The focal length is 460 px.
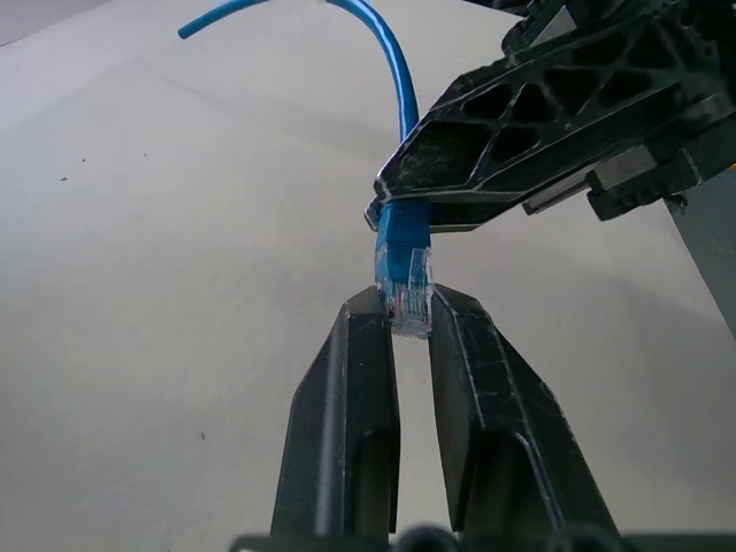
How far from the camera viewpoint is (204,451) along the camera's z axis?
13.1 centimetres

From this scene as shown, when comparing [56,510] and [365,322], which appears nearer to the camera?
[365,322]

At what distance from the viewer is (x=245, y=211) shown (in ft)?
0.678

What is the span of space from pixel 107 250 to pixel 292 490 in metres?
0.155

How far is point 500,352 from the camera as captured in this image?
0.071 metres

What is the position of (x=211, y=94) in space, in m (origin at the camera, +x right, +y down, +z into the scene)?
(-0.097, -0.113, 0.278)

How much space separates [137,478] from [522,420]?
110mm

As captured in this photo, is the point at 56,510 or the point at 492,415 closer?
the point at 492,415

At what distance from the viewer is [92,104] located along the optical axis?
24.8cm

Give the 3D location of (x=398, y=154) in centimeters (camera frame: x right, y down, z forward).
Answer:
(0.7, -2.7, 10.0)

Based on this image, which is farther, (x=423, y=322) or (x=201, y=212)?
(x=201, y=212)

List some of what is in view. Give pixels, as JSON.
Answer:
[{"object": "blue cable", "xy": [398, 246]}]

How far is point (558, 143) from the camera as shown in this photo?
0.089m

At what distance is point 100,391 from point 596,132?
150mm

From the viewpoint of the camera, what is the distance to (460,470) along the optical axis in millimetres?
65

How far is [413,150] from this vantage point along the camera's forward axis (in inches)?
3.87

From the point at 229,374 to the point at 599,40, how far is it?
5.34 inches

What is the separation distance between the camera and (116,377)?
0.141 metres
